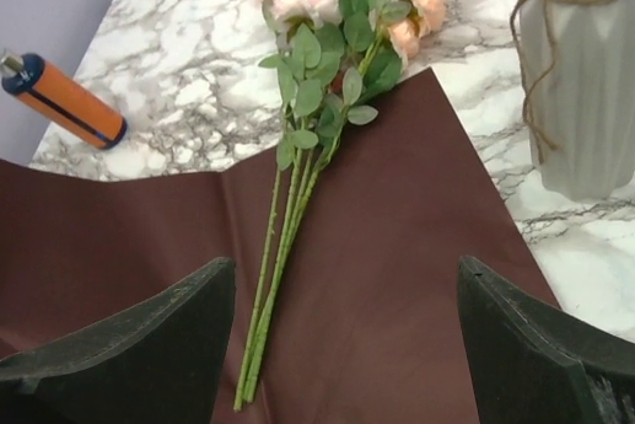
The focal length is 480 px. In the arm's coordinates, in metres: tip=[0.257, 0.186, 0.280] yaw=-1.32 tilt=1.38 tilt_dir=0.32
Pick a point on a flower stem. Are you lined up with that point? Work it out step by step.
Flower stem: pixel (276, 187)
Spot straight below the gripper: (479, 384)
Offset right in the picture ≈ -0.180 m
Offset up in the picture ≈ 0.203 m
Picture right, in the arm's axes = (cos(yaw), sin(yaw)) = (cos(-1.32), sin(-1.32)) = (0.248, -0.969)
Picture up, in the arm's axes = (-sin(yaw), cos(yaw)) = (0.969, 0.248)
Move = offset right × picture right + offset up × picture up = -0.180 × (0.248, -0.969) + 0.203 × (0.969, 0.248) = (0.152, 0.225) m
Goal = tip + move = (0.257, 0.186) + (0.152, 0.225) = (0.409, 0.411) m
Length of the move = √(0.152² + 0.225²) = 0.272 m
Lined up (within 0.02 m)? 0.272 ≥ 0.02, so no
